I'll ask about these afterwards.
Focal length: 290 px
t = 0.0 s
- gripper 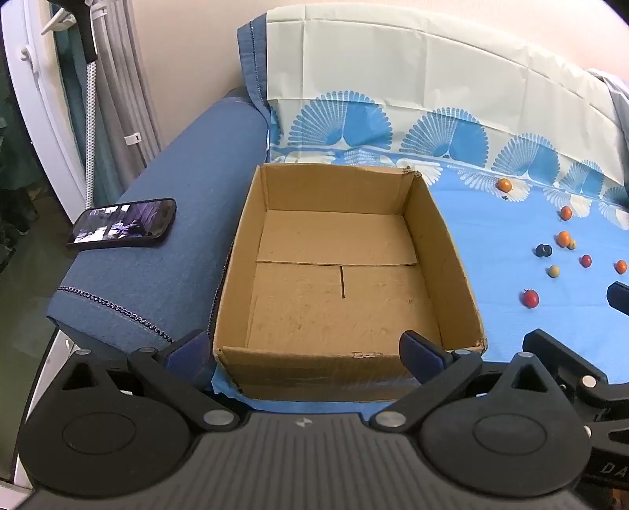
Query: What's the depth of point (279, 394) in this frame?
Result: about 331 mm
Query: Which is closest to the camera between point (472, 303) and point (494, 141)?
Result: point (472, 303)
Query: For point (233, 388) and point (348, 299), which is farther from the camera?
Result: point (348, 299)
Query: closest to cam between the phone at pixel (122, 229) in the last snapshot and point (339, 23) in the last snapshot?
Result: the phone at pixel (122, 229) in the last snapshot
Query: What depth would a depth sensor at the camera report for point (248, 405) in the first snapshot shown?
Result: about 344 mm
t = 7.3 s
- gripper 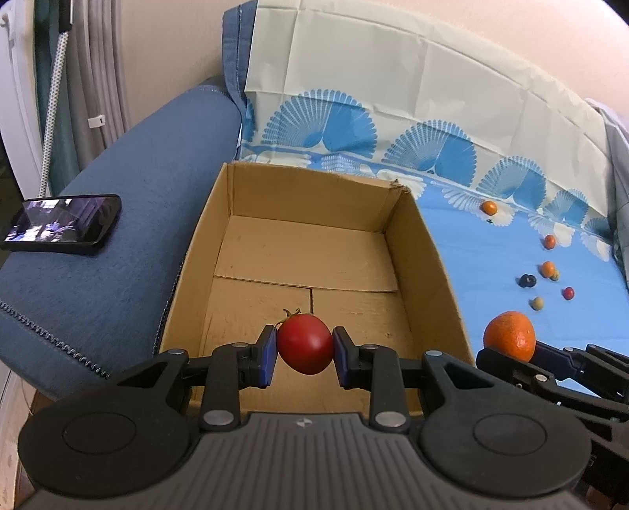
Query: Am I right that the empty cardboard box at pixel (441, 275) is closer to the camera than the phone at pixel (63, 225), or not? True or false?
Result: false
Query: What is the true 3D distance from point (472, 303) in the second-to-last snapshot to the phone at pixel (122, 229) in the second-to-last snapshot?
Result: about 429 mm
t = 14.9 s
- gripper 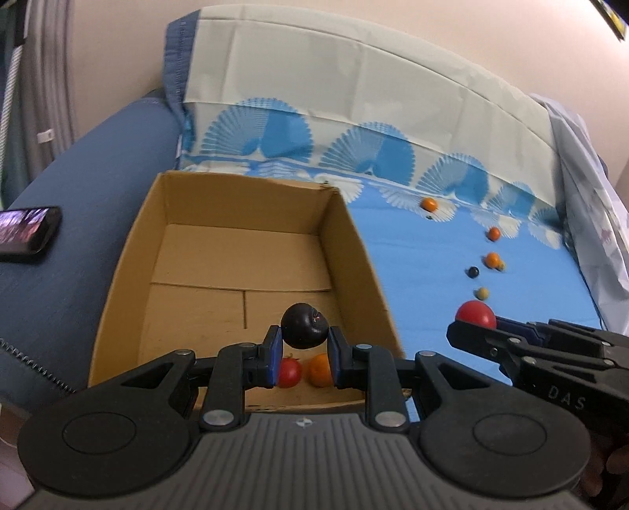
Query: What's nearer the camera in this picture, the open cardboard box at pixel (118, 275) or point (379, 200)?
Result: the open cardboard box at pixel (118, 275)
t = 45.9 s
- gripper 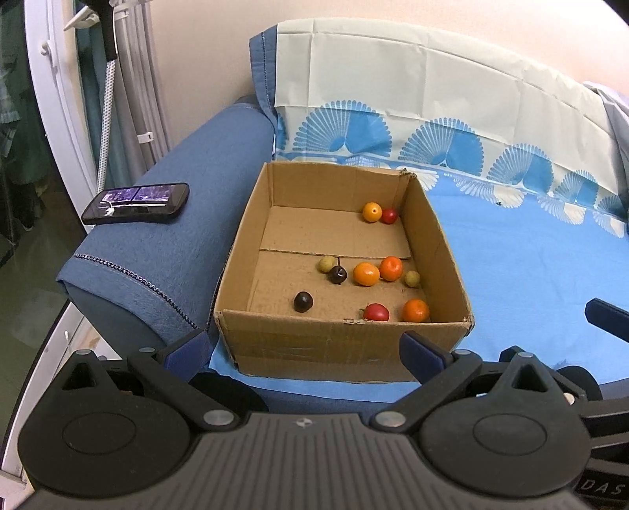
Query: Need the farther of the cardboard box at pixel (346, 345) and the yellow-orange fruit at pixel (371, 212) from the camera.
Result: the yellow-orange fruit
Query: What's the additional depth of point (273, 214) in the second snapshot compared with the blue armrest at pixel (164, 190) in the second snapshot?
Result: about 140 mm
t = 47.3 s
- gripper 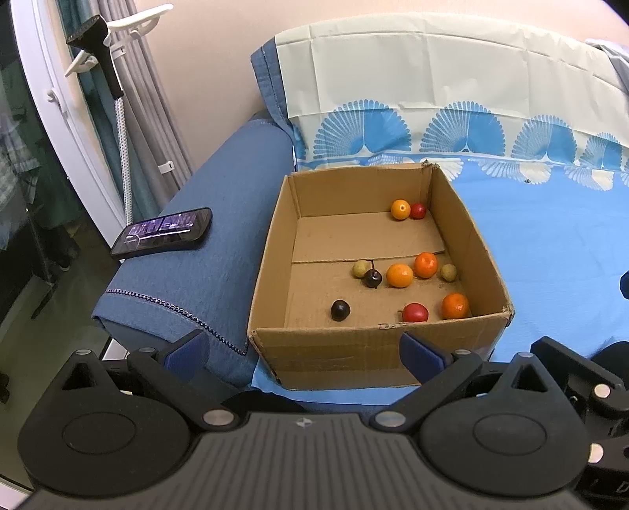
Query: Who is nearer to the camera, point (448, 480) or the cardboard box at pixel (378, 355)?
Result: point (448, 480)
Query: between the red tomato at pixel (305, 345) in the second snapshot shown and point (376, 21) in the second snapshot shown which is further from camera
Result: point (376, 21) in the second snapshot shown
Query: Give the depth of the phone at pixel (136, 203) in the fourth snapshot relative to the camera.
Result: about 349 mm
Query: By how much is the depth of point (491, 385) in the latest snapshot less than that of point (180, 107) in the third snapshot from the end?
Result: 500 mm
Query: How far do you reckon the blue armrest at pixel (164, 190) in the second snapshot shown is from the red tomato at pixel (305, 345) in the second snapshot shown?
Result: about 298 mm
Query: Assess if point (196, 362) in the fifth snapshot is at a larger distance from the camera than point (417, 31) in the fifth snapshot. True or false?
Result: false
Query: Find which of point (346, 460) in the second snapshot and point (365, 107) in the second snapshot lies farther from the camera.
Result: point (365, 107) in the second snapshot
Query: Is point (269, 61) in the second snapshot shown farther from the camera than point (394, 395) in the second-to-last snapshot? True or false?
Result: true
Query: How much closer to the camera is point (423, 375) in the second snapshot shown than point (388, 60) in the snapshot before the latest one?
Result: 527 mm
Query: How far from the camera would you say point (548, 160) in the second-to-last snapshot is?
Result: about 665 mm
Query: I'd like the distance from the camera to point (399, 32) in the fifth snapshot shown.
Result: about 556 mm
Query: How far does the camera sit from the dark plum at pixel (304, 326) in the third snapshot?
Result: about 146 mm
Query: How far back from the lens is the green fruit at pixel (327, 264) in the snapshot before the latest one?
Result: about 461 mm
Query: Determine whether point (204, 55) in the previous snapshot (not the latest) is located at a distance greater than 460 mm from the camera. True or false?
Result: true
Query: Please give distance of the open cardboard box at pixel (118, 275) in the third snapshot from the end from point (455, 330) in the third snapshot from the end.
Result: about 300 mm
